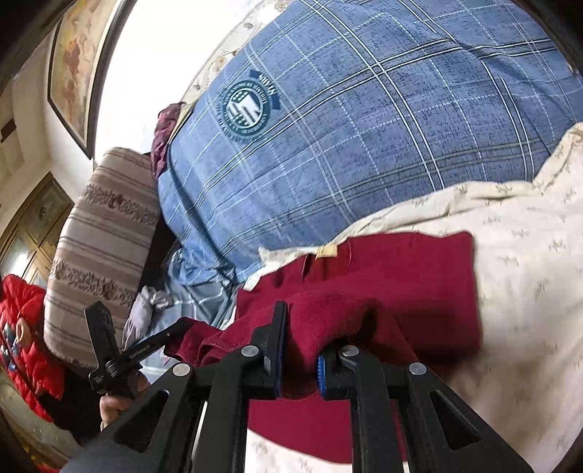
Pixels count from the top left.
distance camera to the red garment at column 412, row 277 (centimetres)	21.9
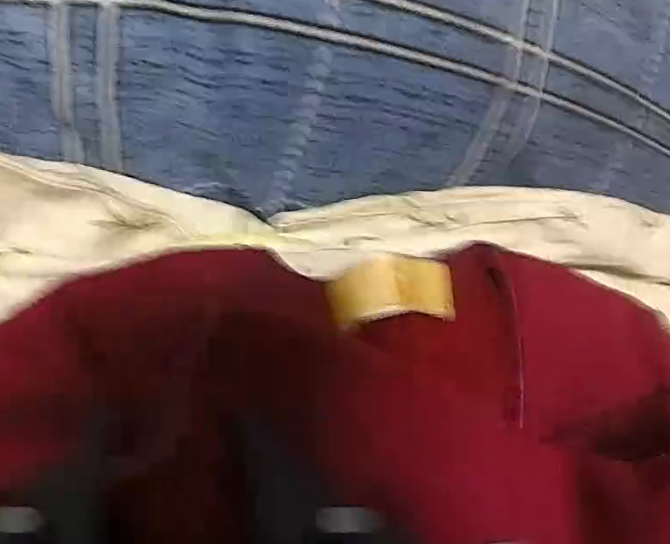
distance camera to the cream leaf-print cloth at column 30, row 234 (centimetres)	14.3
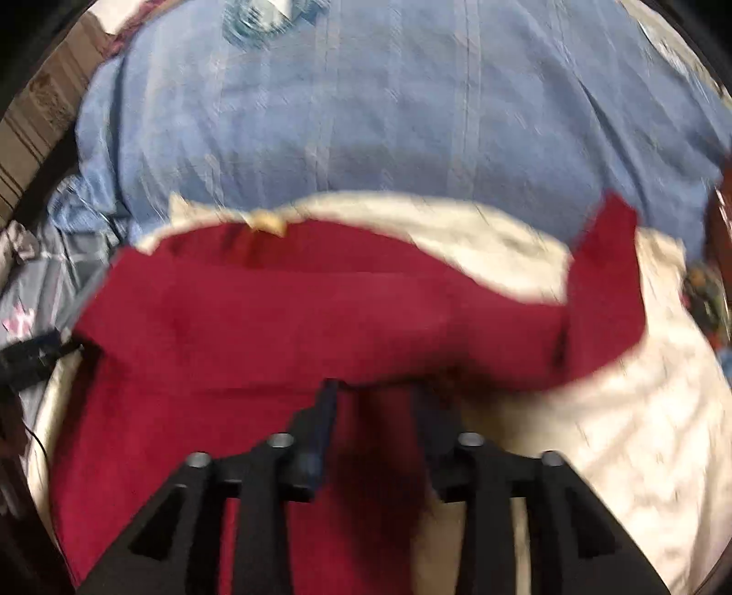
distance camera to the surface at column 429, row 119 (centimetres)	24.3
